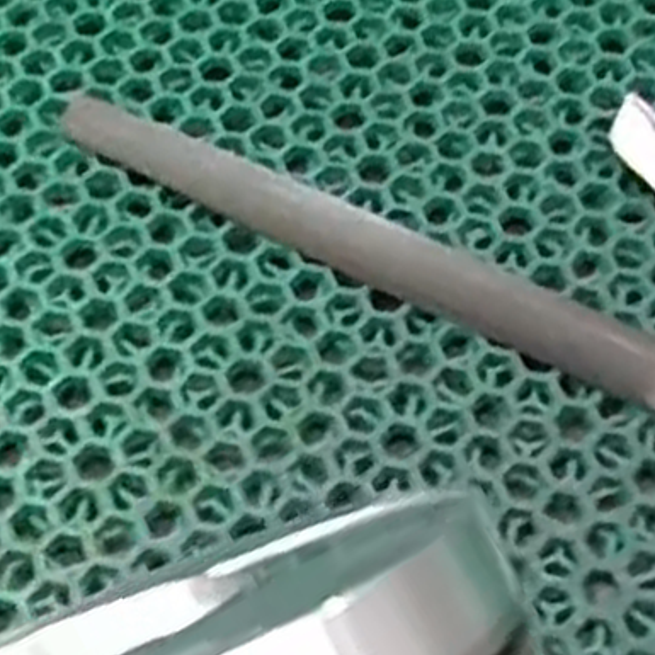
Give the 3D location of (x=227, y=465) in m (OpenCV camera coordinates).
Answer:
(-0.024, 0.033, 0.323)

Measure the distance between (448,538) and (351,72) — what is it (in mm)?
274

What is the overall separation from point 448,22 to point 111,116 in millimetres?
103

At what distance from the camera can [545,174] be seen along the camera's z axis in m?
0.367

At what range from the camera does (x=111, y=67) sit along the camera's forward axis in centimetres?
39.7

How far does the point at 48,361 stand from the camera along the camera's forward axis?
0.340 m

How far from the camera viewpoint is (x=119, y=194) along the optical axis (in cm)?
37.0

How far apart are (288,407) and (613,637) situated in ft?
0.318

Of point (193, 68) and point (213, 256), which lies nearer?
point (213, 256)

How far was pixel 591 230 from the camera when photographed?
356 millimetres

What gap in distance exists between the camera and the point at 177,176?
1.212 ft

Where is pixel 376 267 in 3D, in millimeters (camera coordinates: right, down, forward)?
(13, -16, 350)

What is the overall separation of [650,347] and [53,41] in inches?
7.82

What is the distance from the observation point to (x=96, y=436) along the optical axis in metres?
0.328

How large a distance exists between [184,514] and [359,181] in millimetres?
109

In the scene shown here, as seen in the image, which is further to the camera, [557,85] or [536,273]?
[557,85]

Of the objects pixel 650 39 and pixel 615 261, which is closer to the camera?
pixel 615 261

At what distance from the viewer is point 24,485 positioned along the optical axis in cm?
32.1

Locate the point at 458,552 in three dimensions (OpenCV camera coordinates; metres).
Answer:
(0.014, 0.023, 0.136)

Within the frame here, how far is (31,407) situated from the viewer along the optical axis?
33.3 centimetres
